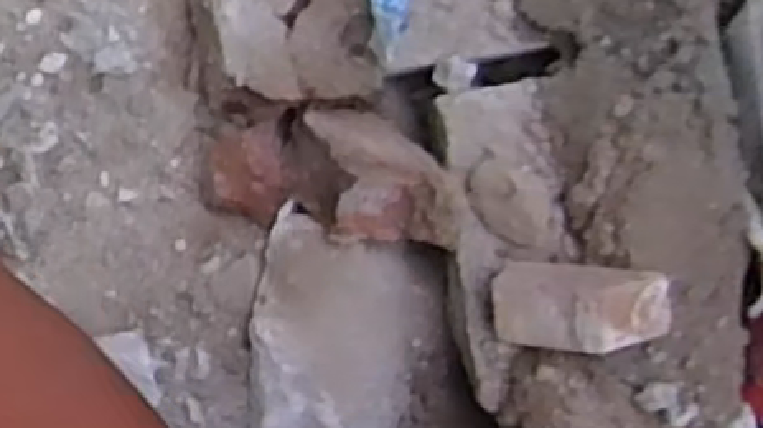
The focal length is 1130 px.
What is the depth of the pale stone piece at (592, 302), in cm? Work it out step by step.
Edge pixels: (490, 301), (673, 318)
Physical size ~ 10.3 cm
Size in pixels = sqrt((673 - 490)**2 + (318 - 301)**2) = 184 px
Distance = focal length * physical size / size in pixels = 1130 * 10.3 / 184 = 63.3 cm
